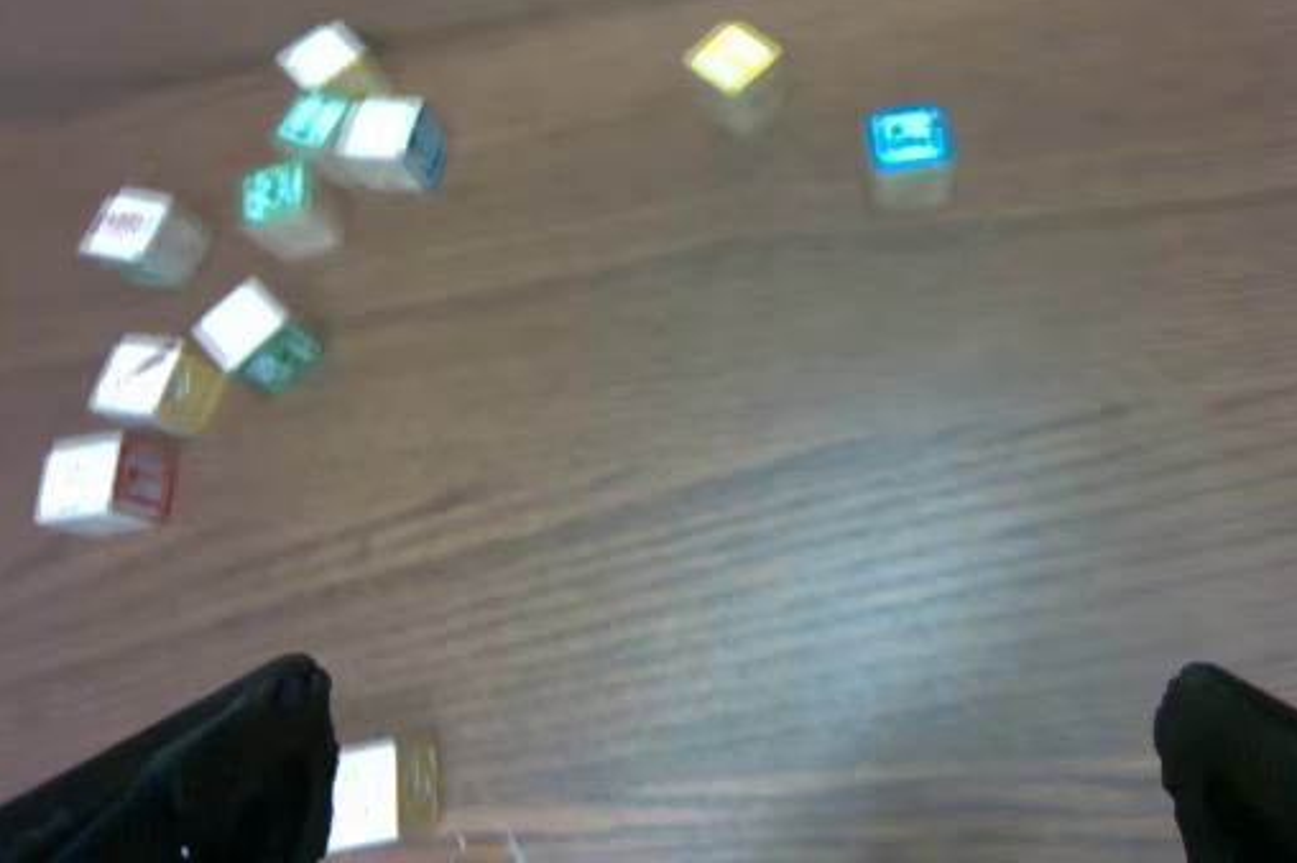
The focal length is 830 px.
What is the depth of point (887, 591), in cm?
30.5
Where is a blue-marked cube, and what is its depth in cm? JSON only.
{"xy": [907, 134], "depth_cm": 34.0}
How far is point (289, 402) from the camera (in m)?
0.367
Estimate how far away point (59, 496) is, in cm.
32.8
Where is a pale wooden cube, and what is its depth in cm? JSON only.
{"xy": [736, 60], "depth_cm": 36.5}
